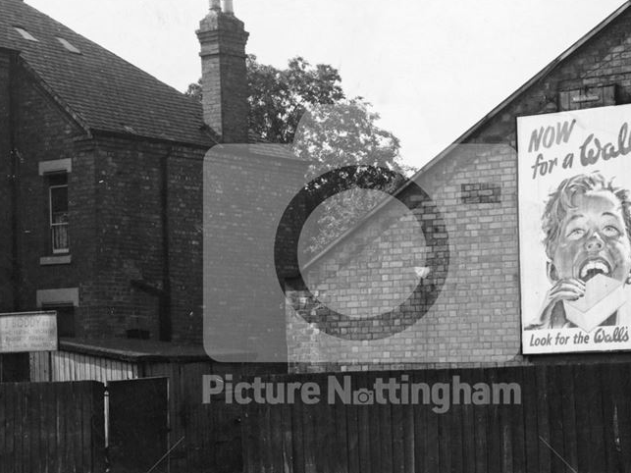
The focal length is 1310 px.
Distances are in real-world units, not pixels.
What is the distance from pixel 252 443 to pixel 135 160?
43.9 feet

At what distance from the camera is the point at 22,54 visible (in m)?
31.7

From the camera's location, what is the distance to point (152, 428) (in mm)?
21088

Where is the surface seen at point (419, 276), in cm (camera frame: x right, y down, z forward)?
(157, 60, 1979)

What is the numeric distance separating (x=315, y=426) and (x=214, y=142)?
16.4 meters

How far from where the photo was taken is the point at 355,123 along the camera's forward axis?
4211 centimetres

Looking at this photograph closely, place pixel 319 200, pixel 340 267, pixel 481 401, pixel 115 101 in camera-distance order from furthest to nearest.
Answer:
1. pixel 319 200
2. pixel 115 101
3. pixel 340 267
4. pixel 481 401

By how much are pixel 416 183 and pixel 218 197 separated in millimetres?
13695

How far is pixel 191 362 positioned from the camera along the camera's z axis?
22.9 meters

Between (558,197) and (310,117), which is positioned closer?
(558,197)

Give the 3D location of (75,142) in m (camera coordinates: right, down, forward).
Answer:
(-5.52, -2.15, 30.41)

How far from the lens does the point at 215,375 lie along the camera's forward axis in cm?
2274

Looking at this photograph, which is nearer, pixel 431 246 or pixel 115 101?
pixel 431 246

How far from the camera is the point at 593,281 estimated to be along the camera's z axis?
1864cm

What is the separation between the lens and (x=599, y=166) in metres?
18.6

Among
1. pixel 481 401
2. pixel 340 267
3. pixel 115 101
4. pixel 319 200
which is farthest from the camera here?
pixel 319 200

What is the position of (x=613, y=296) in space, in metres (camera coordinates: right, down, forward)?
(4.23, 0.85, 18.47)

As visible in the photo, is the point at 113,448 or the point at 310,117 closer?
the point at 113,448

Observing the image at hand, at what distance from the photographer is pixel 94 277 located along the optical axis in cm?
2978

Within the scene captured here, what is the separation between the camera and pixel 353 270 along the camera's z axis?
20.3 metres

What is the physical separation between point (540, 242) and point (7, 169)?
53.1 feet

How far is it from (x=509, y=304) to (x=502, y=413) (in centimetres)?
258

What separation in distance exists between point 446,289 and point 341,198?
69.1 feet
